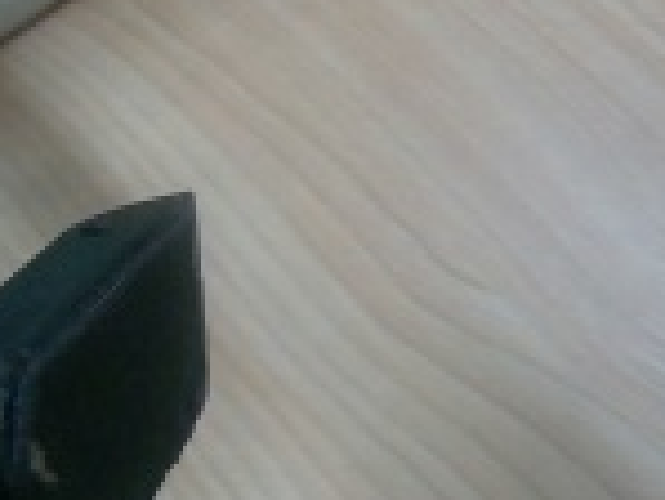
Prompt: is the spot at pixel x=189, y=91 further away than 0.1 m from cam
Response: Yes

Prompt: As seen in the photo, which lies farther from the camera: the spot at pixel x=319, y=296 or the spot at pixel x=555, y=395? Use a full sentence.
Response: Of the spot at pixel x=319, y=296 and the spot at pixel x=555, y=395, the one with the larger depth is the spot at pixel x=319, y=296.

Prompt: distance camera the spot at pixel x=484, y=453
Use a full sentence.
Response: The camera sees the spot at pixel x=484, y=453 at a depth of 0.191 m.

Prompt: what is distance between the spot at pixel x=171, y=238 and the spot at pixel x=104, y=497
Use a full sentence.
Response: The distance of the spot at pixel x=171, y=238 from the spot at pixel x=104, y=497 is about 0.023 m.

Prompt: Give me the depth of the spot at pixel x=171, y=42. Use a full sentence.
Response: In camera coordinates, the spot at pixel x=171, y=42 has a depth of 0.280 m.

